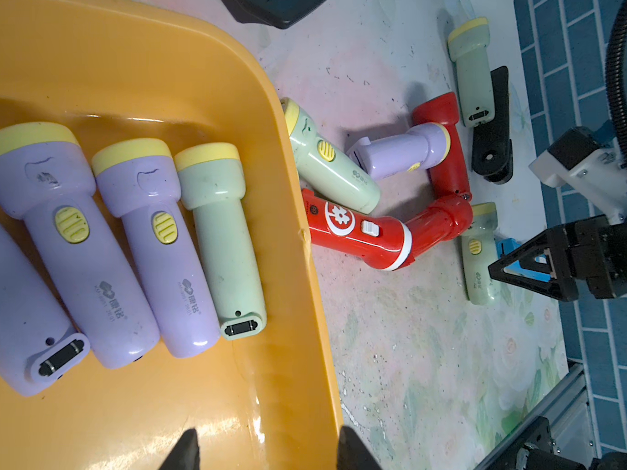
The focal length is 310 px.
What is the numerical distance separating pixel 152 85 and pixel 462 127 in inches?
17.07

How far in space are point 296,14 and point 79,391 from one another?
11.59 inches

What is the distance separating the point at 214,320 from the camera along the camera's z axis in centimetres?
18.1

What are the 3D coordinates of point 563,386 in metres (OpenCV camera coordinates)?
(0.454, 0.264, 0.620)

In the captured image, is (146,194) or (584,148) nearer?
(146,194)

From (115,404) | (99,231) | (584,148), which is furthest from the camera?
(584,148)

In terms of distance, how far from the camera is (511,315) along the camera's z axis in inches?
20.54

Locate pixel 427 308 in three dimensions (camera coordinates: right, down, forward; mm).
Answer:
(133, 84, 386)

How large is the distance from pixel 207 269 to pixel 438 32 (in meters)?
0.46

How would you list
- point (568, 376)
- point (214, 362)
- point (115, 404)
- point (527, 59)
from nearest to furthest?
point (115, 404) → point (214, 362) → point (568, 376) → point (527, 59)

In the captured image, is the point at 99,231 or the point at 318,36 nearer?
the point at 99,231

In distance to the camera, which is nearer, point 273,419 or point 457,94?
point 273,419

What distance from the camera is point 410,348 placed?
0.36 metres

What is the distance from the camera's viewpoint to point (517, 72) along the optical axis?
643mm

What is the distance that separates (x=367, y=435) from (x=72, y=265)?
0.29 metres

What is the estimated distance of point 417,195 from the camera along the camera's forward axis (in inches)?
15.72

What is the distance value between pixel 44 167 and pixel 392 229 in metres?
0.26

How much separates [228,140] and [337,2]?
0.742 feet

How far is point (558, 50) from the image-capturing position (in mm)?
669

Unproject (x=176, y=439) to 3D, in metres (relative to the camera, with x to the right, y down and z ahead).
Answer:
(-0.092, 0.130, 0.187)

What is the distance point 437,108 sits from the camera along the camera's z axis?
1.255 ft

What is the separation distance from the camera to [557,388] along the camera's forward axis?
0.61 meters

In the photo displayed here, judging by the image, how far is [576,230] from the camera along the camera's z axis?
1.020 ft
